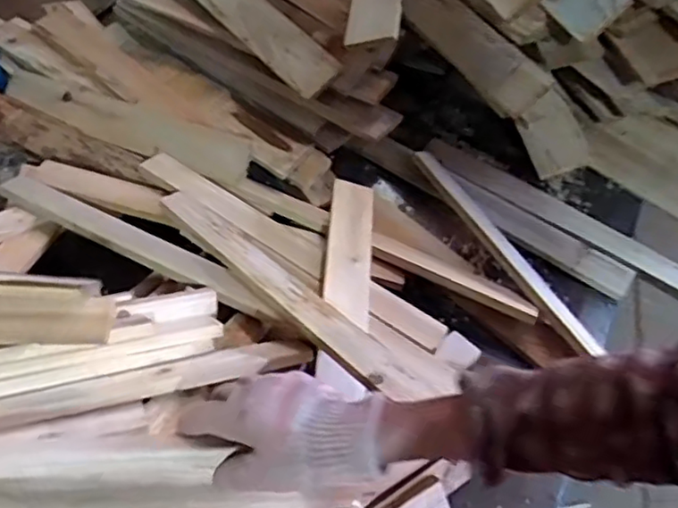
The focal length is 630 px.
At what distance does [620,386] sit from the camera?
0.421m

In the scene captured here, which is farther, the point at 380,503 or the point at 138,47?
the point at 138,47

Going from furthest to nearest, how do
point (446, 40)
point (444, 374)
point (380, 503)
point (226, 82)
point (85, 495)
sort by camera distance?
point (226, 82)
point (446, 40)
point (444, 374)
point (380, 503)
point (85, 495)

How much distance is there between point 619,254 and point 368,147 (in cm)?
39.4

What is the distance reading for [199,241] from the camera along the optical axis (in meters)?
0.786

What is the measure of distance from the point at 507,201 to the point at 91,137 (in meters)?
0.642

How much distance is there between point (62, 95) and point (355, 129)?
482mm

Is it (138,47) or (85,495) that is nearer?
(85,495)

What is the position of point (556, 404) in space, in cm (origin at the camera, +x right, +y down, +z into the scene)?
(14.6, 10.1, 44.1)

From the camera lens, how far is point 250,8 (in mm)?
1009

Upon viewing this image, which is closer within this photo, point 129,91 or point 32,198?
point 32,198

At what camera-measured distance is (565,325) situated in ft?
2.708

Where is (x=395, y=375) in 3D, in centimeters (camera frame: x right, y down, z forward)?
(5.5, 12.0, 64.2)

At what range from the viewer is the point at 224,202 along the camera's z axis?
0.854 meters

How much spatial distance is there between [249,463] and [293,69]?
639mm

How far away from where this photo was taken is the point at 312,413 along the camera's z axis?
48.4 centimetres

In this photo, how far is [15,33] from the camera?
1.077m

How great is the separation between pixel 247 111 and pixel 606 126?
0.564 m

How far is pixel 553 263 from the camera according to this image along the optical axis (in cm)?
90.3

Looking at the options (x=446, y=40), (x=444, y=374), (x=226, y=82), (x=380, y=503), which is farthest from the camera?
(x=226, y=82)

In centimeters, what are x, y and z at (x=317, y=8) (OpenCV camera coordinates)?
(-3.5, -39.3, 98.1)

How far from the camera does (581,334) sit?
82.1cm

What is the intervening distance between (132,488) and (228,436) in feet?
0.349
